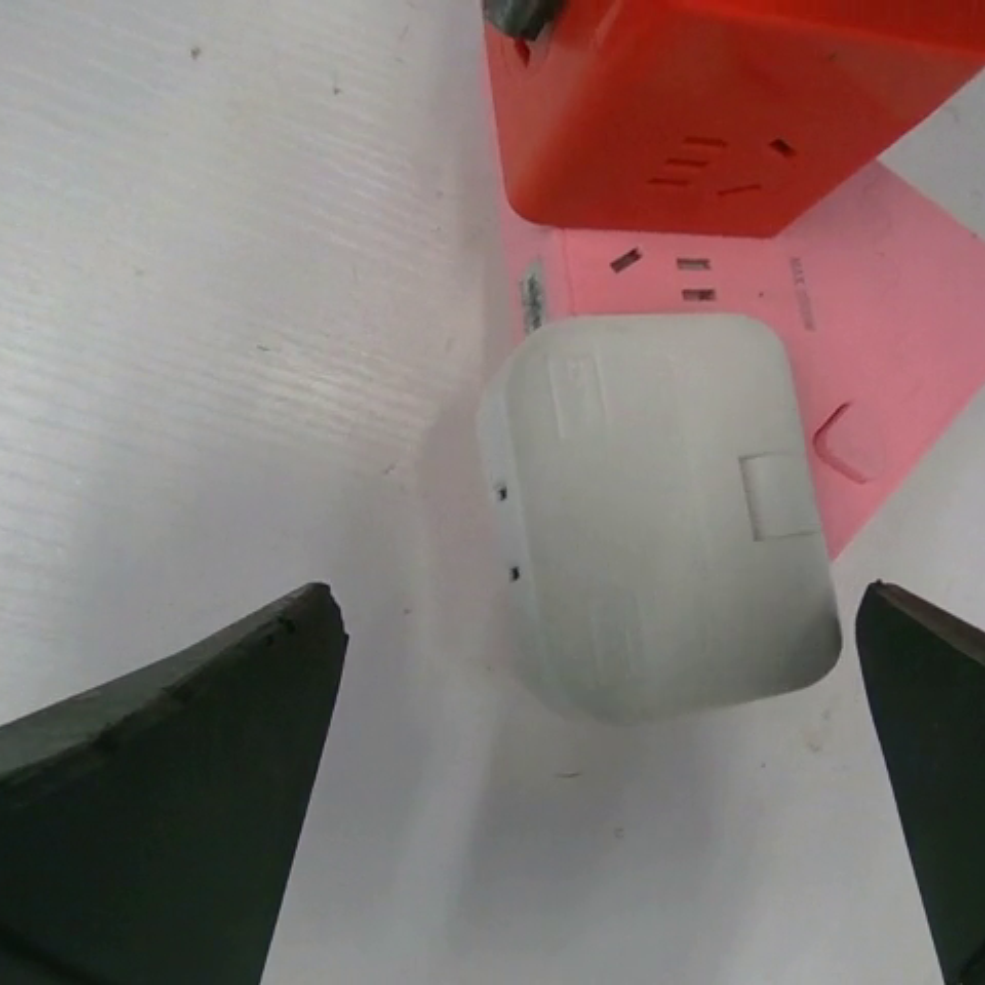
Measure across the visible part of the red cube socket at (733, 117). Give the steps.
Actual size ~ 6.9 cm
Edge pixels: (497, 117), (924, 117)
Size in pixels = 924 - 497 = 427 px
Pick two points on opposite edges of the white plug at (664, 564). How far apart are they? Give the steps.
Actual size ~ 6.2 cm
Edge pixels: (623, 316), (689, 711)
Size in pixels = sqrt((689 - 623)**2 + (711 - 316)**2) = 400 px
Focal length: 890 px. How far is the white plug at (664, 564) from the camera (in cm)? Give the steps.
Distance = focal length * actual size / size in pixels = 890 * 6.2 / 400 = 13.8 cm
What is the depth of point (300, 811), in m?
0.132
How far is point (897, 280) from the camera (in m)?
0.184
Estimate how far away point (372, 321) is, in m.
0.198
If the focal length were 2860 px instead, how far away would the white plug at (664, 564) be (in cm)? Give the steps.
Distance = focal length * actual size / size in pixels = 2860 * 6.2 / 400 = 44.3 cm
